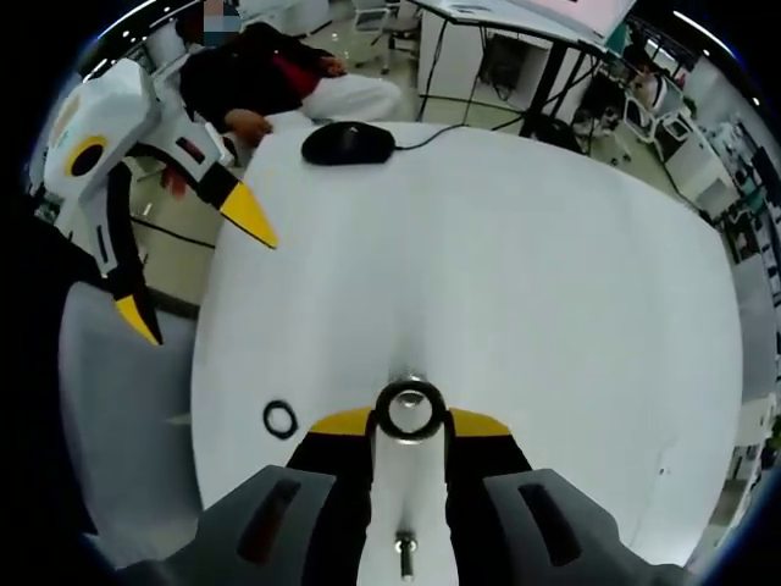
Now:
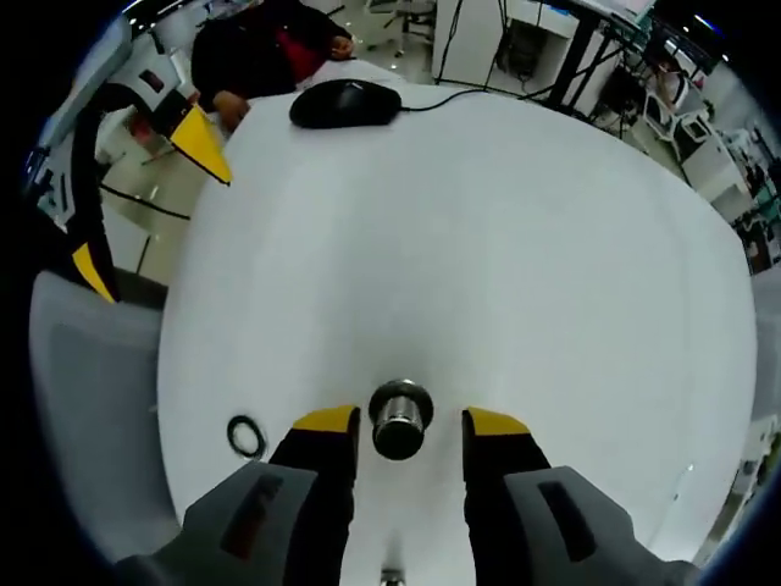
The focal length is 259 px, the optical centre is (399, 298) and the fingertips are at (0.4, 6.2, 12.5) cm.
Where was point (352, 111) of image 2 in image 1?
[354, 152]
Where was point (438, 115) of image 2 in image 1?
[428, 151]
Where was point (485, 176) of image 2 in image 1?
[466, 206]
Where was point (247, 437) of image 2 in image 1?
[281, 419]
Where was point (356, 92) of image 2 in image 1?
[356, 135]
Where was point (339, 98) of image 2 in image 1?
[342, 140]
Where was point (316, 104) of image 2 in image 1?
[323, 145]
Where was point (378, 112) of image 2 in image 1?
[376, 152]
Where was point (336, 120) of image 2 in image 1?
[341, 159]
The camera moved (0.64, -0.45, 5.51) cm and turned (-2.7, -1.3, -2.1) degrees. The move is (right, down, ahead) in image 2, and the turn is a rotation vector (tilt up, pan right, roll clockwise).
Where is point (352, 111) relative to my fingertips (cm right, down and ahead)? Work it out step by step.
In image 1: (354, 152)
Lens distortion: too large to triangulate
Estimated depth ≈ 19.0 cm
Right of the camera ≈ -4.4 cm
Down from the camera ≈ -17.1 cm
From the fingertips = (right, down, depth) - fingertips = (-4.4, -17.1, 19.0) - (0.4, 6.2, 12.5) = (-4.8, -23.3, 6.5) cm
Is that point where the fingertips would close? no
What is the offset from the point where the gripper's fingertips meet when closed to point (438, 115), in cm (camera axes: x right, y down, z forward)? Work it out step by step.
In image 1: (428, 151)
Lens distortion: too large to triangulate
Estimated depth ≈ 20.4 cm
Right of the camera ≈ 3.8 cm
Down from the camera ≈ -17.8 cm
From the fingertips = (right, down, depth) - fingertips = (3.8, -17.8, 20.4) - (0.4, 6.2, 12.5) = (3.4, -24.0, 7.9) cm
Is that point where the fingertips would close? no
